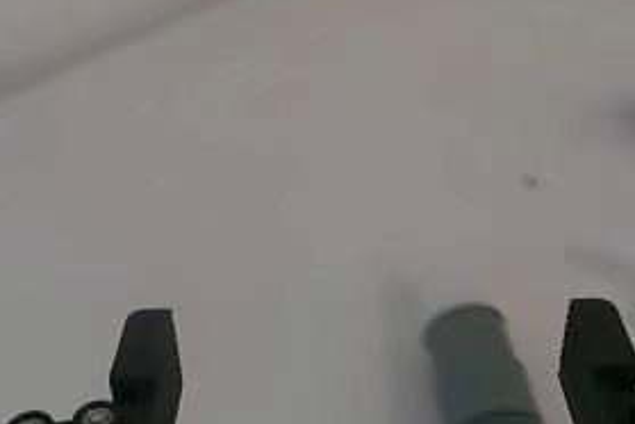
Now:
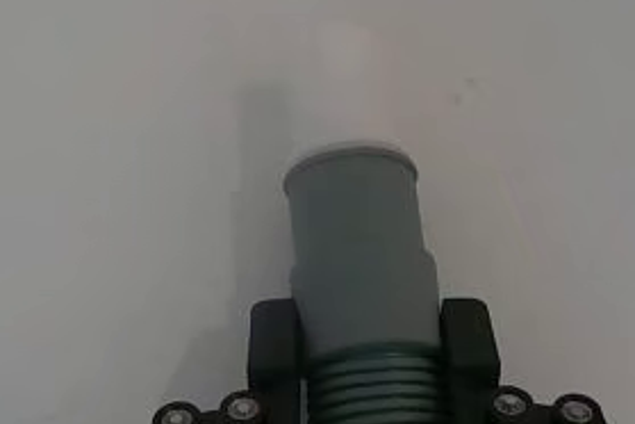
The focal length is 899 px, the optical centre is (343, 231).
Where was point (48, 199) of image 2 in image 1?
[351, 330]
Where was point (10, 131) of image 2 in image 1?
[332, 288]
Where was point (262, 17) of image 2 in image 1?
[497, 249]
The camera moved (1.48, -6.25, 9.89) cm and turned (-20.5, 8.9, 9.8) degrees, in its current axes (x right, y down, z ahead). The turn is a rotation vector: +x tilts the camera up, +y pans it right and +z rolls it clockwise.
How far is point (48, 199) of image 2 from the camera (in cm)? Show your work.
Match in image 1: (351, 330)
Lens distortion: small
Corrected for the turn = (351, 330) rotated by (20.5, -8.9, -9.8) degrees = (197, 13)
Parallax in y = 13 − 199 = -186 px
Pixels from centre = 13 − 231 = -218 px
Depth = (focal length × move down − pixels from centre × move ahead) ÷ parallax = (899 × (-6.25) − (-218) × 9.89) ÷ (-186) = (-5618.75 − (-2156.02)) ÷ (-186) = -3462.73 ÷ (-186) = 18.6 cm
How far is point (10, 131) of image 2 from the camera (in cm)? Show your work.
Match in image 1: (332, 288)
Lens distortion: small
Corrected for the turn = (332, 288) rotated by (20.5, -8.9, -9.8) degrees = (168, -28)
Parallax in y = -28 − 131 = -159 px
Pixels from centre = -28 − 231 = -259 px
Depth = (focal length × move down − pixels from centre × move ahead) ÷ parallax = (899 × (-6.25) − (-259) × 9.89) ÷ (-159) = (-5618.75 − (-2561.51)) ÷ (-159) = -3057.24 ÷ (-159) = 19.2 cm
